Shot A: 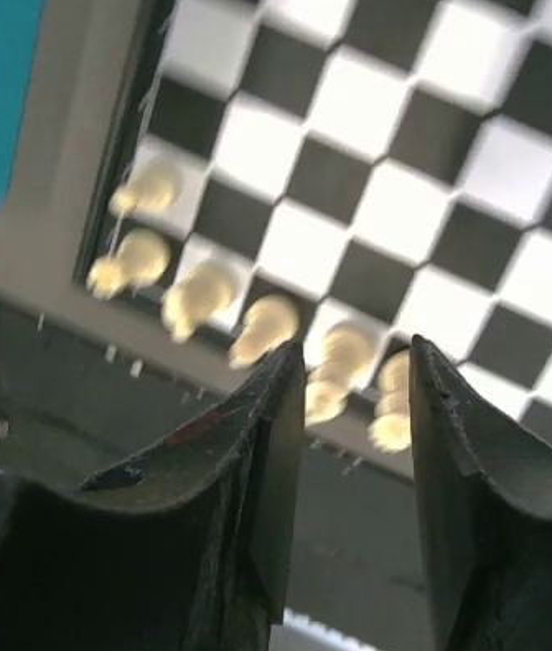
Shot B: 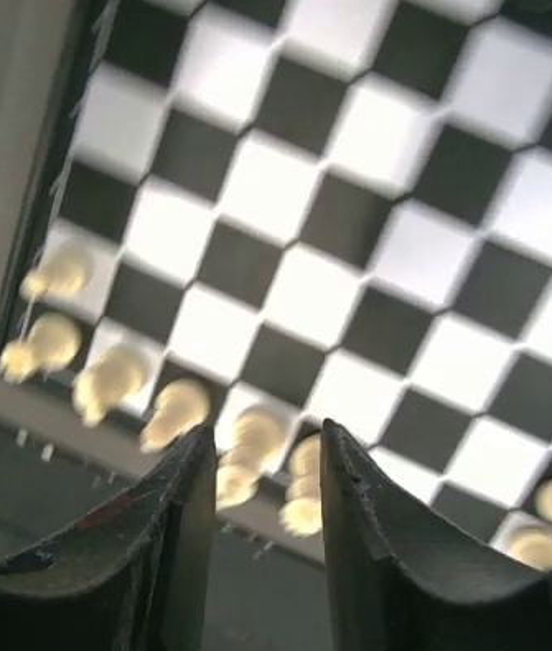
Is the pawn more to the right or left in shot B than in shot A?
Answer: left
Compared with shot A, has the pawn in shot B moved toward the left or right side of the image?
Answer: left
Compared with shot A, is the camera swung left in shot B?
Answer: no
